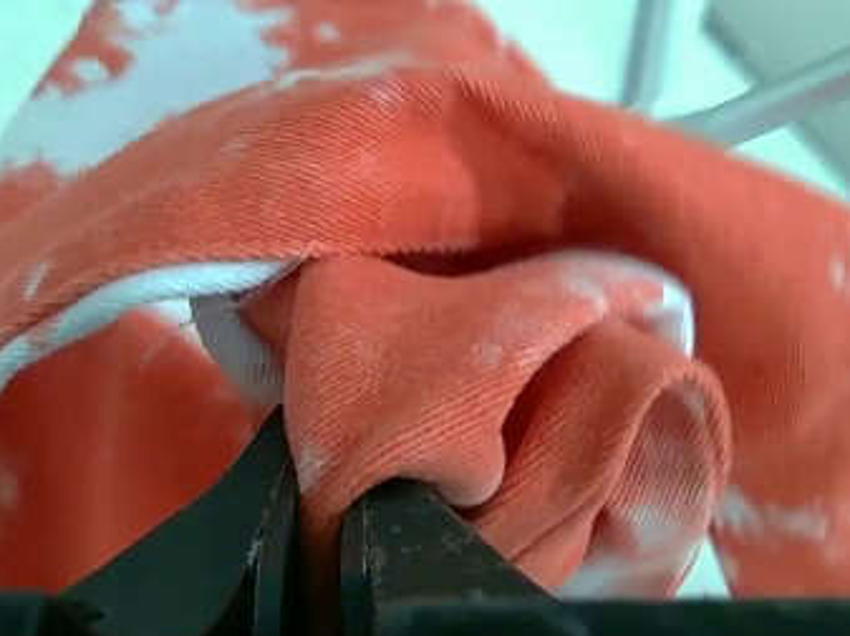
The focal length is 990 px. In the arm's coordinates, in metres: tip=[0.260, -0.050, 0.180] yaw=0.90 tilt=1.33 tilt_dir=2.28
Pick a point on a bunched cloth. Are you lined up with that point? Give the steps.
Bunched cloth: pixel (513, 392)
Spot straight below the gripper: (328, 424)
Gap right in the picture ≈ 0.001 m
Gap up in the picture ≈ -0.004 m
Picture right, in the arm's axes = (cos(yaw), sin(yaw)) = (cos(0.90), sin(0.90)) = (0.622, 0.783)
Picture up, in the arm's axes = (-sin(yaw), cos(yaw)) = (-0.783, 0.622)
Move = gap right × picture right + gap up × picture up = 0.001 × (0.622, 0.783) + (-0.004) × (-0.783, 0.622) = (0.004, -0.002) m
Target = tip + move = (0.260, -0.050) + (0.004, -0.002) = (0.264, -0.052) m
Length of the move = √(0.004² + (-0.002)²) = 0.004 m
Lined up (within 0.02 m)? 0.004 < 0.02, so yes
